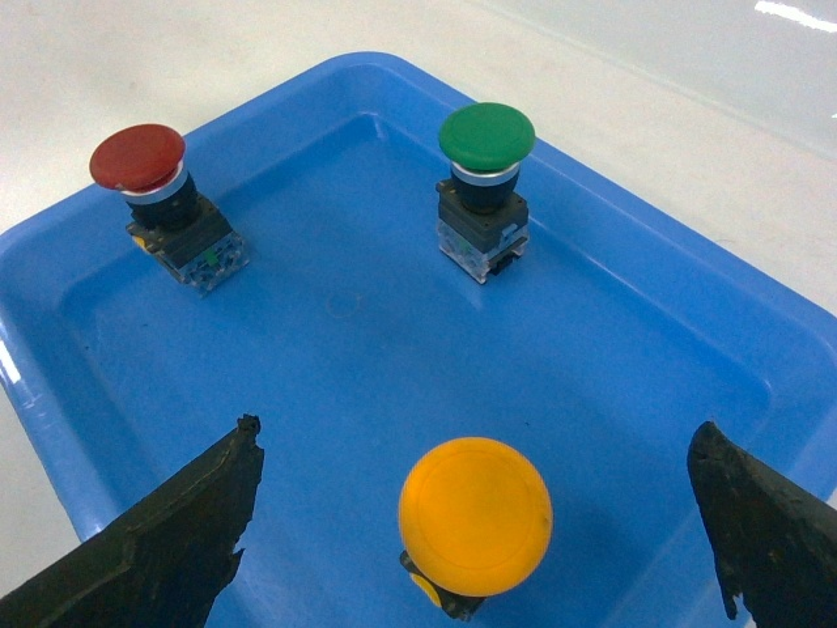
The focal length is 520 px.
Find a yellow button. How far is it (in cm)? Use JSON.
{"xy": [475, 516], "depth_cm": 12.7}
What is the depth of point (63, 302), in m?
0.263
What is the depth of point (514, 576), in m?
0.121
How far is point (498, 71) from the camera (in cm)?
35.9
